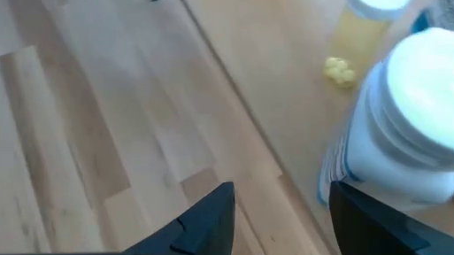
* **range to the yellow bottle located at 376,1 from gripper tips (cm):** 9
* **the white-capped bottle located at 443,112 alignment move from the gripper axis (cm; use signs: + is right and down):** [3, -4]
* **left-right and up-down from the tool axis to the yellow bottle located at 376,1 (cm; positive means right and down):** [4, -7]
